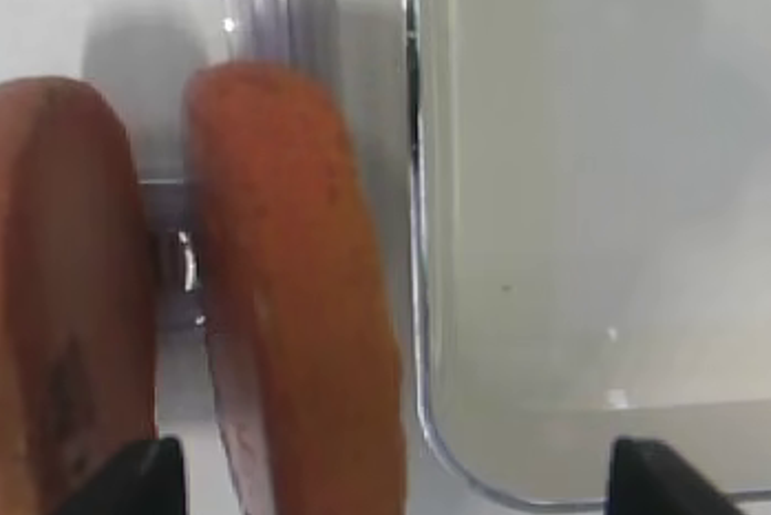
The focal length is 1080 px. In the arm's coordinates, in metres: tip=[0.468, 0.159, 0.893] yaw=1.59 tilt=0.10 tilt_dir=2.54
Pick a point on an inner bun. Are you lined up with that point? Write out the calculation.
Inner bun: at (297, 343)
Where the gripper would land: (389, 412)
Error right in the picture ≈ -0.012 m
Error up in the picture ≈ 0.009 m
Picture right, in the arm's axes = (cos(yaw), sin(yaw)) = (cos(1.59), sin(1.59)) = (-0.019, 1.000)
Picture up, in the arm's axes = (-sin(yaw), cos(yaw)) = (-1.000, -0.019)
Move = error right × picture right + error up × picture up = -0.012 × (-0.019, 1.000) + 0.009 × (-1.000, -0.019) = (-0.009, -0.012) m
Goal = tip + move = (0.468, 0.159) + (-0.009, -0.012) = (0.459, 0.147) m
Distance to move = √((-0.009)² + (-0.012)²) = 0.015 m
Lined up (within 0.02 m)? 0.015 < 0.02, so yes
